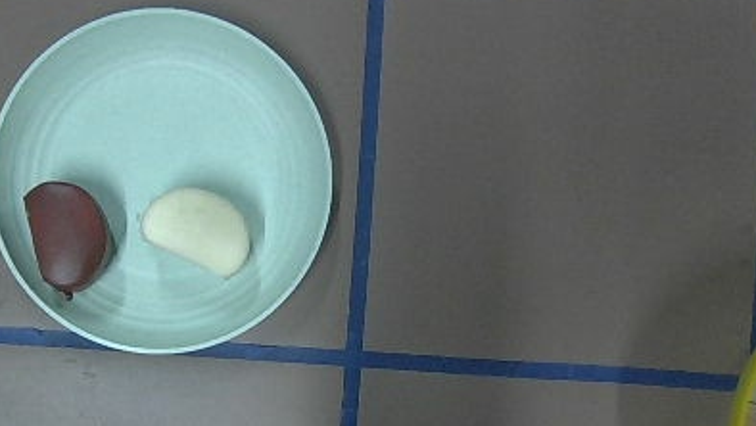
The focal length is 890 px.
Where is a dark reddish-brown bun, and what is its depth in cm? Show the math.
Position in the image: (71, 238)
Endpoints: (58, 183), (84, 287)
Size in pixels = √((84 − 58)² + (287 − 183)²) = 107 px
Actual size ≈ 6.1 cm
Depth = focal length × actual size / size in pixels = 890 × 6.1 / 107 = 50.7 cm
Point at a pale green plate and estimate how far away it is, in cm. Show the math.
Position in the image: (165, 68)
Endpoints: (118, 13), (201, 348)
Size in pixels = √((201 − 118)² + (348 − 13)²) = 345 px
Actual size ≈ 20.2 cm
Depth = focal length × actual size / size in pixels = 890 × 20.2 / 345 = 52.1 cm
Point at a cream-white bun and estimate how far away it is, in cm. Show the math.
Position in the image: (198, 231)
Endpoints: (151, 203), (249, 250)
Size in pixels = √((249 − 151)² + (250 − 203)²) = 109 px
Actual size ≈ 6.2 cm
Depth = focal length × actual size / size in pixels = 890 × 6.2 / 109 = 50.6 cm
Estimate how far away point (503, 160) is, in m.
0.537
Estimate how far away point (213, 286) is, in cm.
53.7
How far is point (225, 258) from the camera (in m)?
0.500
